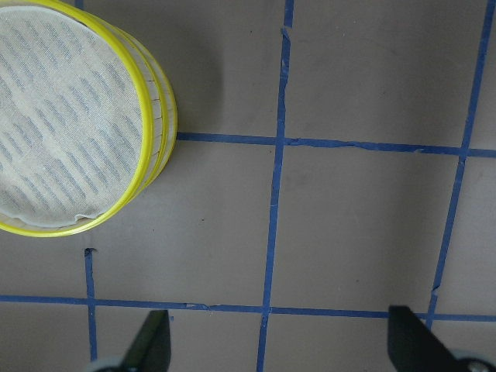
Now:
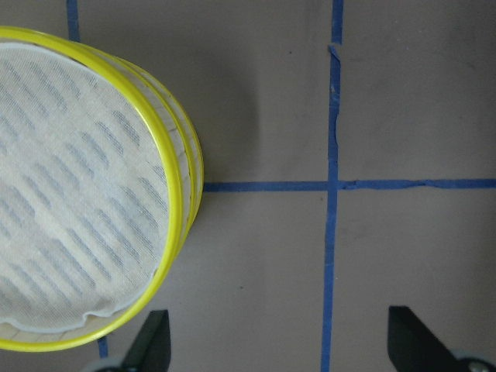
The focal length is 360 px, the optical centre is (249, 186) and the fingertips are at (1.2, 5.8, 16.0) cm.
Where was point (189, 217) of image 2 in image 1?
[160, 152]
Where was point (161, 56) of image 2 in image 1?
[148, 27]
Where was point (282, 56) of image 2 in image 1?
[245, 35]
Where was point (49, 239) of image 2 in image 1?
[52, 158]
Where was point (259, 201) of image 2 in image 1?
[220, 150]
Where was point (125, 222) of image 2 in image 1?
[110, 149]
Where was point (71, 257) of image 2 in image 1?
[68, 173]
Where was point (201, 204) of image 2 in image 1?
[174, 149]
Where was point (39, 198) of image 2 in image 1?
[47, 126]
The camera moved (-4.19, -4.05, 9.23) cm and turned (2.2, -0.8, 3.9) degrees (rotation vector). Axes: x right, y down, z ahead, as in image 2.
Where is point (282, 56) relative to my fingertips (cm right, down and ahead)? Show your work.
Same point in image 1: (245, 35)
Lens distortion: small
Corrected for the turn = (245, 35) rotated by (-2.2, 0.8, -3.9) degrees = (240, 51)
Shift in x = 240 − 282 = -42 px
Pixels from centre = 240 − 249 = -9 px
Depth = (focal length × move right − pixels from centre × move ahead) / shift = (360 × (-4.19) − (-9) × 9.23) / (-42) = (-1508.4 − (-83.07)) / (-42) = -1425.33 / (-42) = 33.9 cm
Right of the camera = (x − centre x) × depth / focal length = (282 − 249) × 33.9 / 360 = 3.1 cm
Down from the camera = (y − centre y) × depth / focal length = (56 − 186) × 33.9 / 360 = -12.2 cm
From the fingertips = (right, down, depth) − fingertips = (3.1, -12.2, 33.9) − (1.2, 5.8, 16.0) = (1.9, -18.0, 17.9) cm
Between the fingers? no
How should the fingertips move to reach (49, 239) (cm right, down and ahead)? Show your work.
Same point in image 1: (52, 158)
Lens distortion: small
Corrected for the turn = (52, 158) rotated by (-2.2, 0.8, -3.9) degrees = (58, 185)
Shift in y = 185 − 239 = -54 px
Pixels from centre = 185 − 186 = -1 px
Depth = (focal length × move down − pixels from centre × move ahead) / shift = (360 × (-4.05) − (-1) × 9.23) / (-54) = (-1458 − (-9.23)) / (-54) = -1448.77 / (-54) = 26.8 cm
Right of the camera = (x − centre x) × depth / focal length = (49 − 249) × 26.8 / 360 = -14.9 cm
Down from the camera = (y − centre y) × depth / focal length = (239 − 186) × 26.8 / 360 = 3.9 cm
From the fingertips = (right, down, depth) − fingertips = (-14.9, 3.9, 26.8) − (1.2, 5.8, 16.0) = (-16.1, -1.9, 10.8) cm
Between the fingers? no
